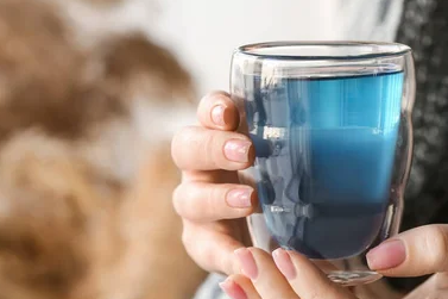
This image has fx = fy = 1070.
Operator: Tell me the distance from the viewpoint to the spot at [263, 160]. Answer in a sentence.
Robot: Judging by eye, the spot at [263, 160] is 44.9 cm from the camera.
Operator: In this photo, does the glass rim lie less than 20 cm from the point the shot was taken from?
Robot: nope
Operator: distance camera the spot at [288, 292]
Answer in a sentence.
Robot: The distance between the lens and the spot at [288, 292] is 42.9 cm.
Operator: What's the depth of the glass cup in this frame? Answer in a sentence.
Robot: The glass cup is at a depth of 43.1 cm.
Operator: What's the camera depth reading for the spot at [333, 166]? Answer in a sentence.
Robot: The spot at [333, 166] appears at a camera distance of 43.3 cm.
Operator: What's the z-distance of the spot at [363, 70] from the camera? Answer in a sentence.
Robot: The camera's distance to the spot at [363, 70] comes out to 42.6 cm.
